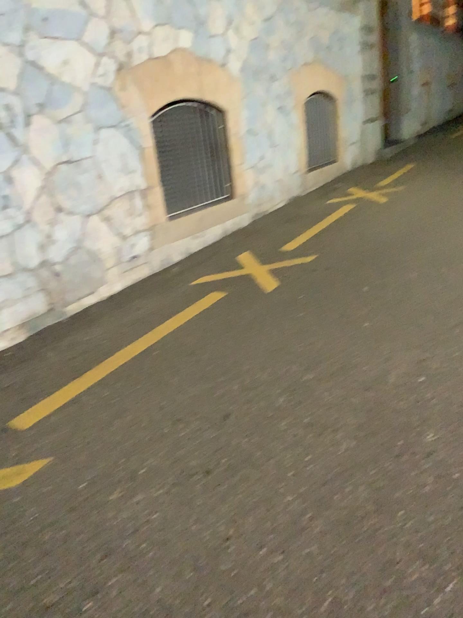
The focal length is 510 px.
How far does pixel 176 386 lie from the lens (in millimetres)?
2844

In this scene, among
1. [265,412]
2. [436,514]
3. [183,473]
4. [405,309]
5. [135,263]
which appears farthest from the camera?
[135,263]

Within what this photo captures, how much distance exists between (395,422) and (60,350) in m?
2.26

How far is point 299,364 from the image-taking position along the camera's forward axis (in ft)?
9.56

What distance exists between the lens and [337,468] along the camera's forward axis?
2.12 m

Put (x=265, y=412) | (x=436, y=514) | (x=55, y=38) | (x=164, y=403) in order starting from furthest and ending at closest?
(x=55, y=38), (x=164, y=403), (x=265, y=412), (x=436, y=514)

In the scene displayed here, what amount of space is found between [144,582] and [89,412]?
1160 millimetres

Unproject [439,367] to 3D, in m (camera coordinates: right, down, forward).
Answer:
(1.07, 0.33, 2.62)

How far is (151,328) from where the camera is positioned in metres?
3.66

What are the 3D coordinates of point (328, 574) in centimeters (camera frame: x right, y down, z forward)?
(31, 86, 162)

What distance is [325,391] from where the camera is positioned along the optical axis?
2.63m

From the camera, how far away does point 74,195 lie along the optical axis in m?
4.05

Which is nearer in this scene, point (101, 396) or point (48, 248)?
point (101, 396)

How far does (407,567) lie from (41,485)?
150 cm

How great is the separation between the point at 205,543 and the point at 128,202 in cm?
328

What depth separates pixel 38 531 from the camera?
196cm

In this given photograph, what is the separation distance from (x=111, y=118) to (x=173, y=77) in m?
0.84

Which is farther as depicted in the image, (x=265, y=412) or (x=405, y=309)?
(x=405, y=309)

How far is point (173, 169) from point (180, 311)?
167 cm

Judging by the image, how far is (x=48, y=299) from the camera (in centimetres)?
391

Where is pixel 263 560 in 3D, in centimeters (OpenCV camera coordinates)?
(11, 86, 171)

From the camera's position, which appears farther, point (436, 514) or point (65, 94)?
point (65, 94)

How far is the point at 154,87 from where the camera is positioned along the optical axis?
15.0 feet
